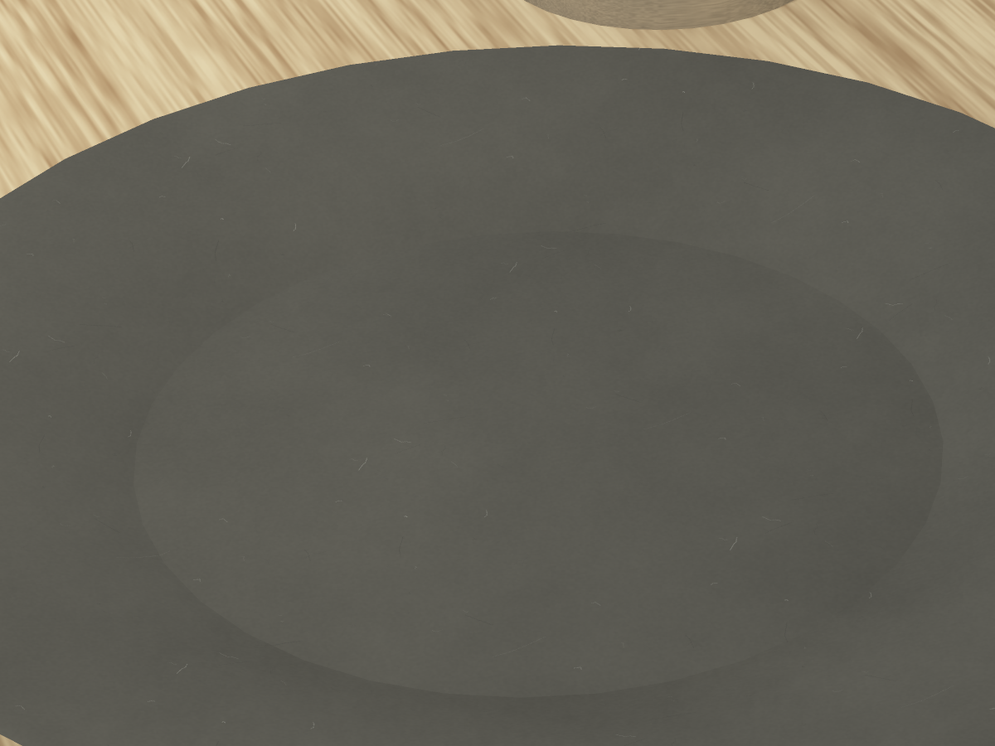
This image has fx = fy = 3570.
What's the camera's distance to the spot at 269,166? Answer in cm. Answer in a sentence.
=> The camera is separated from the spot at 269,166 by 70.7 centimeters.
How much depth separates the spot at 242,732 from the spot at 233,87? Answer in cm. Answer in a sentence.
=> Along the optical axis, the spot at 233,87 lies beyond the spot at 242,732 by 19.8 centimeters.
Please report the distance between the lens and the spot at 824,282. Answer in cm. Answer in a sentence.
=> The picture puts the spot at 824,282 at a depth of 67.8 centimeters.
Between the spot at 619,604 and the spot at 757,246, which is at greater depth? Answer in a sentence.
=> Ranking the spot at 619,604 and the spot at 757,246 by depth, the farther comes out as the spot at 757,246.
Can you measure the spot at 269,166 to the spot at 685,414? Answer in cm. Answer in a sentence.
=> The straight-line distance between the spot at 269,166 and the spot at 685,414 is 11.2 centimeters.
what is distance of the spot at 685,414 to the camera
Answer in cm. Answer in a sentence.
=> Seen from the camera, the spot at 685,414 lies at a depth of 64.4 centimeters.
